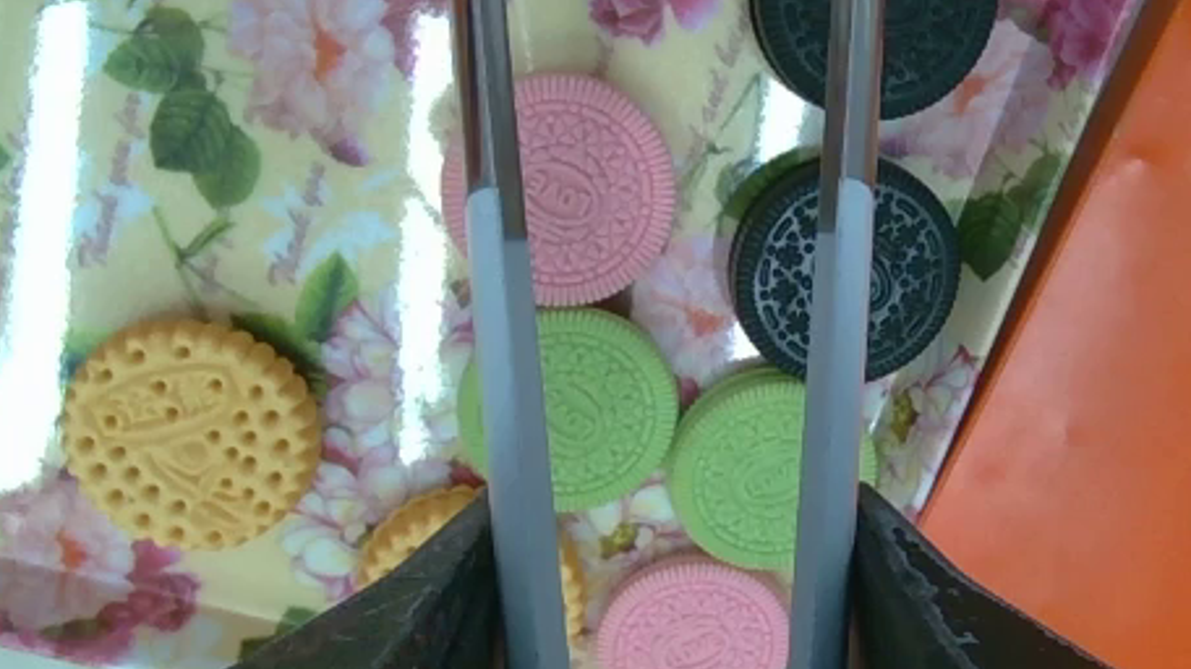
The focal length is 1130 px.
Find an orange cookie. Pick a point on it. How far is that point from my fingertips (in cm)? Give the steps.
Where the fingertips would meet: pixel (683, 506), depth: about 14.9 cm
Orange cookie: pixel (194, 414), depth: about 21.7 cm
Ahead = object depth - fingertip depth = 21.7 - 14.9 = 6.8 cm
Right of the fingertips: about -9.6 cm
Down from the fingertips: about -0.8 cm
Straight-line distance = sqrt(ahead^2 + right^2 + down^2) = sqrt(6.8^2 + (-9.6)^2 + (-0.8)^2) = 11.8 cm
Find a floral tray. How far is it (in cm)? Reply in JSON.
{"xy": [139, 113], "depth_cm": 20.9}
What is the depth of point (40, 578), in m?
0.23
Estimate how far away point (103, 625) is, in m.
0.23
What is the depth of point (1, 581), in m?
0.23
